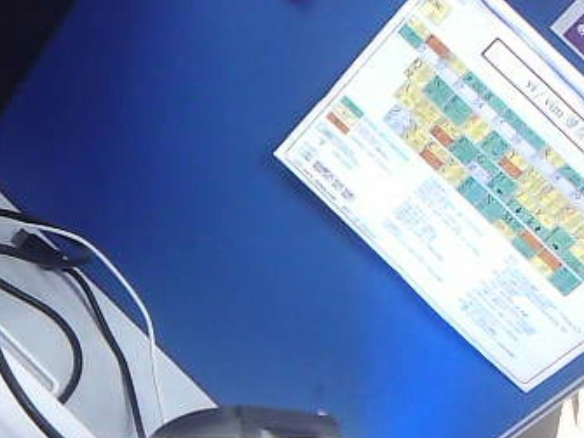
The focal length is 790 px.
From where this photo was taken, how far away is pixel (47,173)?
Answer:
Around 79.1 cm
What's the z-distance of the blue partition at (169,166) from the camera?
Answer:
Around 73.7 cm
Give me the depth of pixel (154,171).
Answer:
Around 74.6 cm
